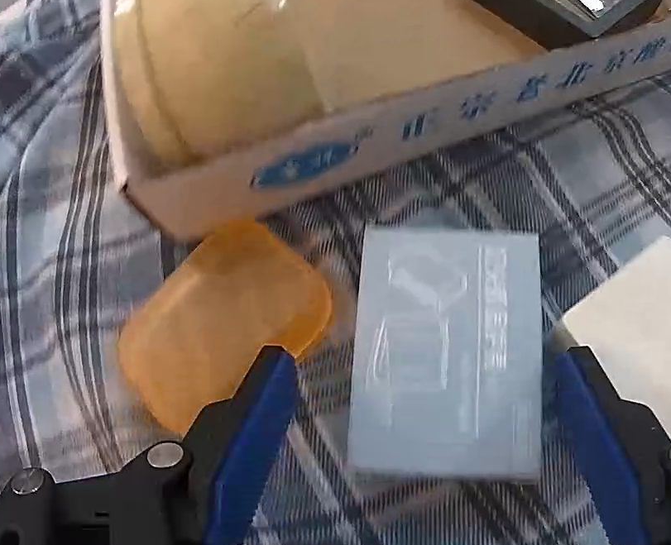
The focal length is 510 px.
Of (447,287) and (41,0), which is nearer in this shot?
(447,287)

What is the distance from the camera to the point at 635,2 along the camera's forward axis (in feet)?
0.506

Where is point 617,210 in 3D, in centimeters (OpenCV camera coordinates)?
(9.0, -1.9, 14.5)

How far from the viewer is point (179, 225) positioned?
0.475 feet

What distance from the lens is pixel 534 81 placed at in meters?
0.136

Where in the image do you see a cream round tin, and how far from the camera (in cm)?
(212, 45), 10.9 cm

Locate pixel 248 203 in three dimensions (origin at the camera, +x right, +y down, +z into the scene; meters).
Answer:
(-0.026, -0.020, 0.147)

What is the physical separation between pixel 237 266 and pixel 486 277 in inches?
2.61

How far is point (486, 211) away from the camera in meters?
0.150

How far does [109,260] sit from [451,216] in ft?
0.378

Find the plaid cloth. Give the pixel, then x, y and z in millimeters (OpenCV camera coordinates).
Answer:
(12, 244), at (-128, -7, 170)

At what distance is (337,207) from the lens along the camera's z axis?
157 millimetres

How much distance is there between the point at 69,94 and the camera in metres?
0.187

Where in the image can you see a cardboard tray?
(486, 102)

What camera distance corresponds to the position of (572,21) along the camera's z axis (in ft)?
0.501

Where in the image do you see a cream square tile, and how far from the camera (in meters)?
[667, 331], 0.110 meters

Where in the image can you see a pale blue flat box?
[445,356]

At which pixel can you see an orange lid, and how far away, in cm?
[225,317], 13.2 cm

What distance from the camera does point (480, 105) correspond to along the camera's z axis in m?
0.140

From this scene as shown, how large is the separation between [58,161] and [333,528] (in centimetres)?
16.8

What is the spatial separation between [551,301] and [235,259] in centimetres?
9.1

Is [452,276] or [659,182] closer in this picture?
[452,276]

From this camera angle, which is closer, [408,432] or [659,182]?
[408,432]
